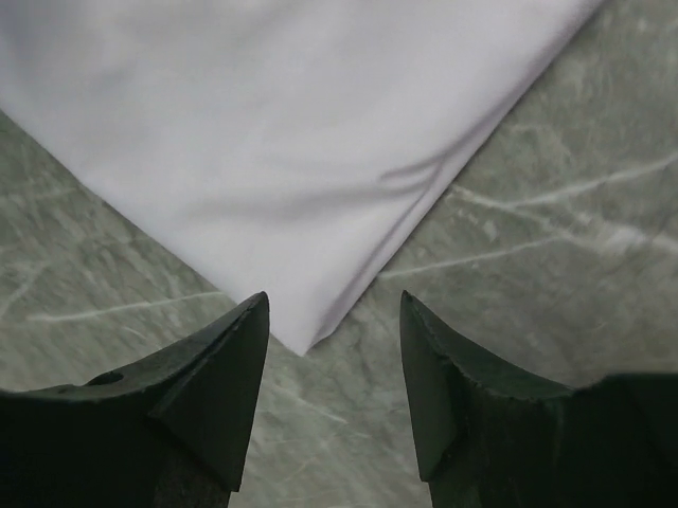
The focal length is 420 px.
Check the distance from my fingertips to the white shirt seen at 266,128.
9.6 centimetres.
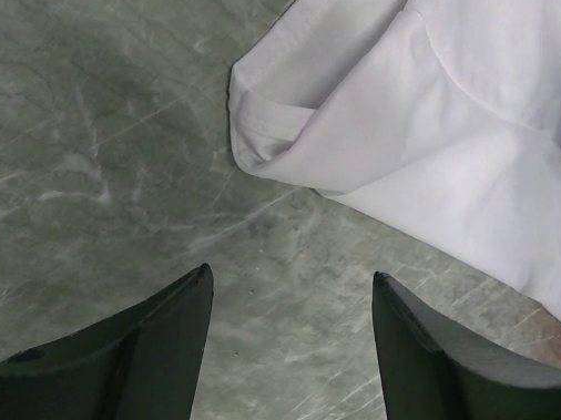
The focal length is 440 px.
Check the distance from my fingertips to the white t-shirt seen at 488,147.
17.2 centimetres.
